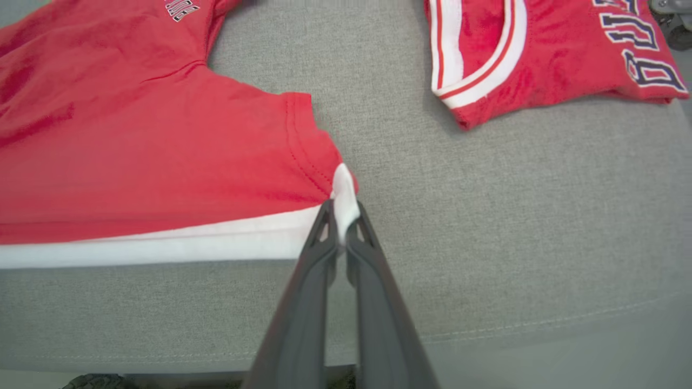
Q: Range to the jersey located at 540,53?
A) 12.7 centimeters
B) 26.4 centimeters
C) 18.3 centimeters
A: C
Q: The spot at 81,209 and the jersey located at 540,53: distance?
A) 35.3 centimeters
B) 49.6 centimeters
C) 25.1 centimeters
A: A
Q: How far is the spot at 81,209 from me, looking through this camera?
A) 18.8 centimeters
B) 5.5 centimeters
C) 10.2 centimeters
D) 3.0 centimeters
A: A
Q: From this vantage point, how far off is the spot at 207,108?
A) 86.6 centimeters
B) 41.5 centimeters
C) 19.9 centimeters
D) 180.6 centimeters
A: C
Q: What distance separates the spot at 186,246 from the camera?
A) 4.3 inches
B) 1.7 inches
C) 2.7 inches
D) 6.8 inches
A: D
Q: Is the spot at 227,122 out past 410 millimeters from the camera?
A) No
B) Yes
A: A
